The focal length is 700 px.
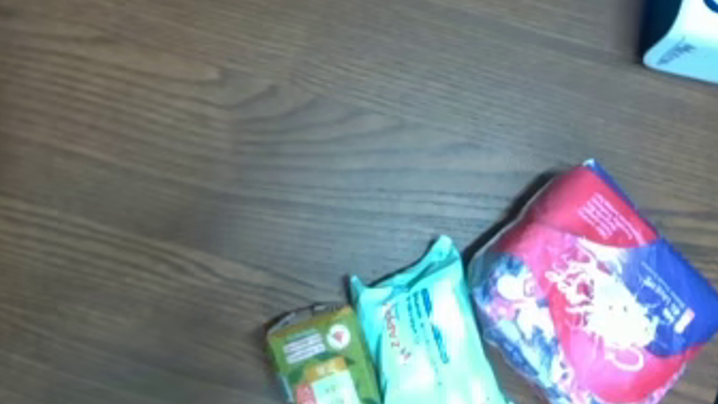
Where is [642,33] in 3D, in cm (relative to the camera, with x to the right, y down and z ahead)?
(20.7, -12.4, 50.9)

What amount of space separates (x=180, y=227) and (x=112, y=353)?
0.299 ft

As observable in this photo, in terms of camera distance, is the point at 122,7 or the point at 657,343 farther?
the point at 122,7

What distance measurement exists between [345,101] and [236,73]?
0.078 m

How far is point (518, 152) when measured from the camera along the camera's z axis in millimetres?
491

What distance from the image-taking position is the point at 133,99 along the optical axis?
46.4 cm

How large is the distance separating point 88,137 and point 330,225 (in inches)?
6.80

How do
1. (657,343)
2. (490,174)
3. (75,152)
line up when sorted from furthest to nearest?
(490,174) > (75,152) > (657,343)

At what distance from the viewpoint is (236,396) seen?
1.489 ft

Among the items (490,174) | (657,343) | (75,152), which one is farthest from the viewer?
(490,174)

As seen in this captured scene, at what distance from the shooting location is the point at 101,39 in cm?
46.5

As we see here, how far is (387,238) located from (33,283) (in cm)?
23.4

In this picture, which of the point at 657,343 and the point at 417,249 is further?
the point at 417,249

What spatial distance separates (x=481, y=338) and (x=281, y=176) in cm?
17.2

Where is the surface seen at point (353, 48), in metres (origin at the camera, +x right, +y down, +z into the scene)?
(-0.004, -0.109, 0.484)

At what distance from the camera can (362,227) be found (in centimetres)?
47.3

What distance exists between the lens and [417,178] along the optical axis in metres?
0.481

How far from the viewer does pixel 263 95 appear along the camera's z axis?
1.555 feet

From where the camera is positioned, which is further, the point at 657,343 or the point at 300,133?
the point at 300,133

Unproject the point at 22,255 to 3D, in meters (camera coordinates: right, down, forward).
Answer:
(-0.220, 0.035, 0.446)

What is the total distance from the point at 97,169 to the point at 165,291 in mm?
93

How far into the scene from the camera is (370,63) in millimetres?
485

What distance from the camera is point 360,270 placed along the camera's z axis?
47.1 cm
